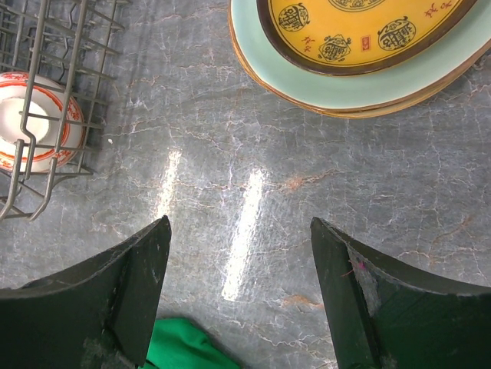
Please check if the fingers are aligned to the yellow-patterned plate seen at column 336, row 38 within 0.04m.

No.

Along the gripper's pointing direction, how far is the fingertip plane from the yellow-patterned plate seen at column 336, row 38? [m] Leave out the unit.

0.140

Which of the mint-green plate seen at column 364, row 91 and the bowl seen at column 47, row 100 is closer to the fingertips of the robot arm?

mint-green plate

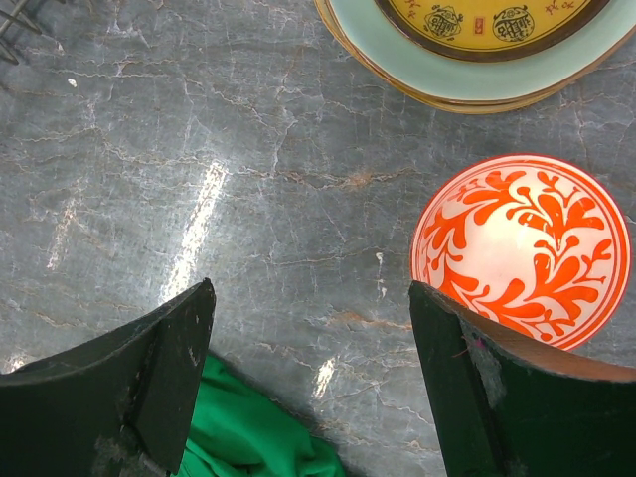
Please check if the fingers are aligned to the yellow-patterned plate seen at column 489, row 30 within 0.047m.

No.

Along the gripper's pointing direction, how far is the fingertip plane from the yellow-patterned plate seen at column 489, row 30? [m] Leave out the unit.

0.161

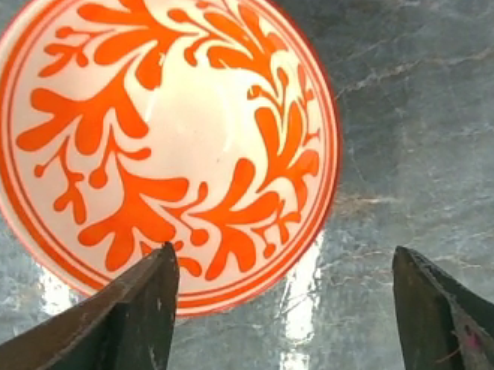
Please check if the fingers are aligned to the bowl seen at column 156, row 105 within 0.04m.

No.

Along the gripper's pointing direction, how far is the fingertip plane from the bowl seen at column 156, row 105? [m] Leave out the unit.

0.088

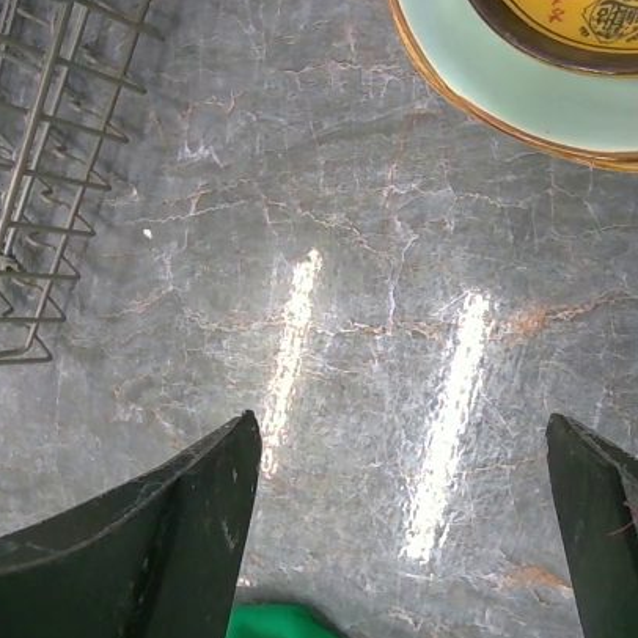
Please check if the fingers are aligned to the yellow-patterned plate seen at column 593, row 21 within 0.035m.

No.

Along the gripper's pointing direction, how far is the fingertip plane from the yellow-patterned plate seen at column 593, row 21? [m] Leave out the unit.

0.124

